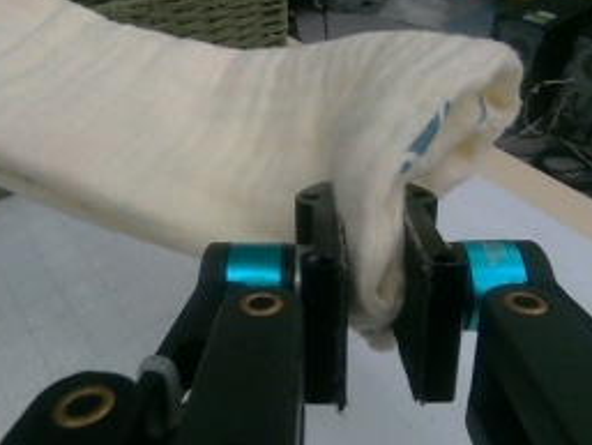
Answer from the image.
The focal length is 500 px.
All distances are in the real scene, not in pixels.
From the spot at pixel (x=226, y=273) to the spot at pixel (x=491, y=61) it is 70 mm.
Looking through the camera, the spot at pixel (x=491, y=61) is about 102 mm away.
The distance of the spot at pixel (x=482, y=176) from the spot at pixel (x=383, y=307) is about 362 mm.
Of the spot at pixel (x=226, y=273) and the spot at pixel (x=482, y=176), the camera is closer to the spot at pixel (x=226, y=273).
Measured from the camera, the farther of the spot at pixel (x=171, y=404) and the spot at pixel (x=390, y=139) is the spot at pixel (x=390, y=139).
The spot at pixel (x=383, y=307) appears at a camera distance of 93 mm.
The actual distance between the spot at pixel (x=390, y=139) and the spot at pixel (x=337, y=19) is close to 2501 mm.
